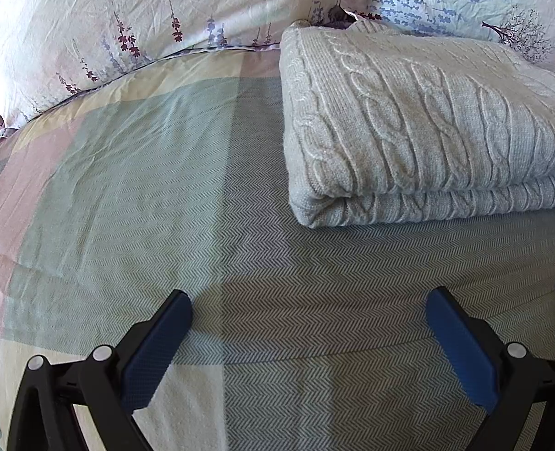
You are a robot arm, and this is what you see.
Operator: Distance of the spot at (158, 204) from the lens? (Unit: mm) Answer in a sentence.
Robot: The camera sees the spot at (158, 204) at a depth of 143 millimeters.
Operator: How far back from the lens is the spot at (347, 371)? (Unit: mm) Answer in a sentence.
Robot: The spot at (347, 371) lies at roughly 89 millimeters from the camera.
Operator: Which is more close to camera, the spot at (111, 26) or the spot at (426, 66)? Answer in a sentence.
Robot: Depth-wise, of the spot at (111, 26) and the spot at (426, 66), the nearer is the spot at (426, 66).
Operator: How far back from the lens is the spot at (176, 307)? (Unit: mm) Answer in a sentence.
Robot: The spot at (176, 307) appears at a camera distance of 97 millimeters.
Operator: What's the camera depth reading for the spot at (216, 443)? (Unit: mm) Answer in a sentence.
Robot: The range from the camera to the spot at (216, 443) is 77 millimeters.
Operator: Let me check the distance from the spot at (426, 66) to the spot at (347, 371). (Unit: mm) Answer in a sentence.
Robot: The 3D distance between the spot at (426, 66) and the spot at (347, 371) comes to 129 millimeters.
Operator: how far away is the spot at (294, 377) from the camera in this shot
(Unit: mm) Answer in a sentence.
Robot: In this image, the depth of the spot at (294, 377) is roughly 90 millimeters.
